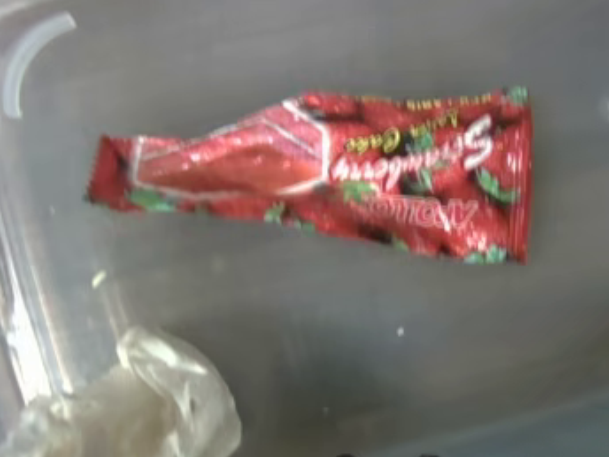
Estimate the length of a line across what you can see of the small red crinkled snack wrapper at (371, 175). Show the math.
Real span ≈ 14.1 cm
Endpoints: (92, 175), (530, 175)
Span in pixels = 530 - 92 = 438 px
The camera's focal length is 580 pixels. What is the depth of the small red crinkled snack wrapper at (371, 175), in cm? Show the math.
Distance from the camera = focal length × real span / span in pixels = 580 × 14.1 / 438 = 18.7 cm
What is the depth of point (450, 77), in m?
0.196
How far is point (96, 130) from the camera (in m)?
0.190
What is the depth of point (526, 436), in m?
0.195
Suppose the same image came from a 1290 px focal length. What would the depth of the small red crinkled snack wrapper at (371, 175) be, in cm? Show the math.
Distance from the camera = focal length × real span / span in pixels = 1290 × 14.1 / 438 = 41.5 cm
